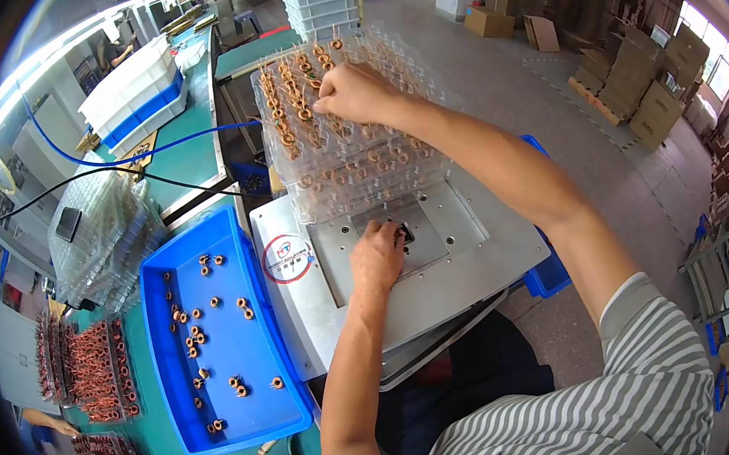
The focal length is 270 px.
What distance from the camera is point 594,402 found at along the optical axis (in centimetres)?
13.1

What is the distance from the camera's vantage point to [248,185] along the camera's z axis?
153.9 cm

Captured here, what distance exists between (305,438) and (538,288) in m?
0.550

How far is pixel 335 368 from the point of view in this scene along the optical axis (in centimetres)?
33.8

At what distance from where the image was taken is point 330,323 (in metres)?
0.410

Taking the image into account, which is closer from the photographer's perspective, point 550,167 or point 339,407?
point 550,167

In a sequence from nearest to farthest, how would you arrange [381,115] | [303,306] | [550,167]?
[550,167] < [381,115] < [303,306]

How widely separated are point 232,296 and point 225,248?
110mm

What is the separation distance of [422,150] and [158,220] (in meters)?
0.642

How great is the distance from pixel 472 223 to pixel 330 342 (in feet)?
1.090

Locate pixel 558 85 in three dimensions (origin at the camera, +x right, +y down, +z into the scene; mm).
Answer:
(1816, -1407, 1814)

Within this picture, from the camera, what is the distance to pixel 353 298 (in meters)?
0.385

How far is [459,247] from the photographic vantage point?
462 millimetres

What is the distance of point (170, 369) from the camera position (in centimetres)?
36.9

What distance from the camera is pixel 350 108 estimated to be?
0.927ft

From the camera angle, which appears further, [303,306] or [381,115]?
[303,306]

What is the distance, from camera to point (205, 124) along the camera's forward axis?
76.7cm

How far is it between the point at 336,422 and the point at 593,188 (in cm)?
179.5

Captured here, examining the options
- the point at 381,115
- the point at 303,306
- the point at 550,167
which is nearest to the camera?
the point at 550,167

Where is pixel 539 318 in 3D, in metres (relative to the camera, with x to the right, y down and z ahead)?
(0.815, 0.423, 1.012)

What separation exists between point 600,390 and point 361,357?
0.965 feet

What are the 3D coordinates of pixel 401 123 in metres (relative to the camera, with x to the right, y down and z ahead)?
(0.037, -0.110, 0.268)
